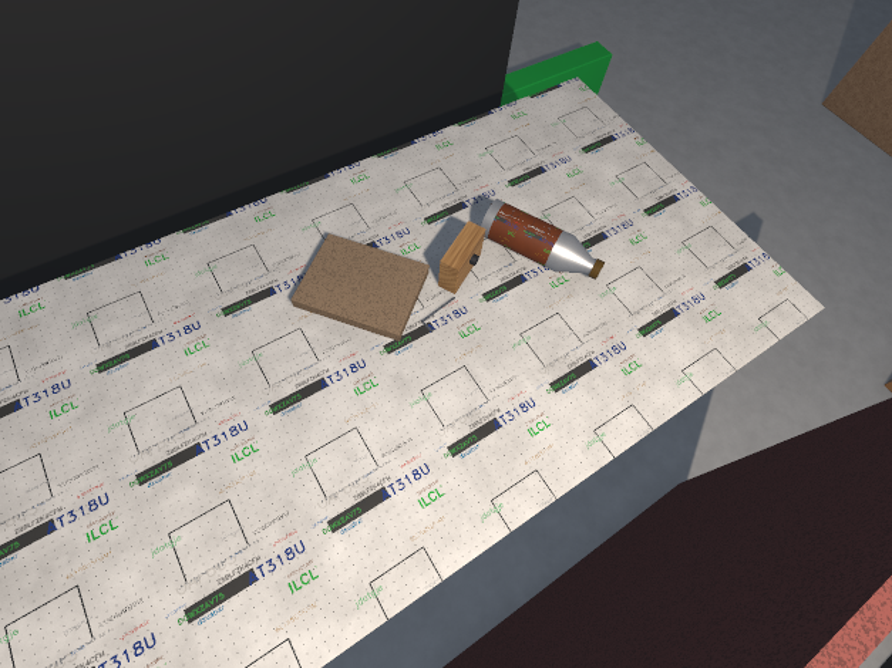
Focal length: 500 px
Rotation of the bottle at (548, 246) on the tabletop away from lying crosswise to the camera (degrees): 30°
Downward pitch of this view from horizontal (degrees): 63°
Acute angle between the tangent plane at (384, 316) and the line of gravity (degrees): 90°
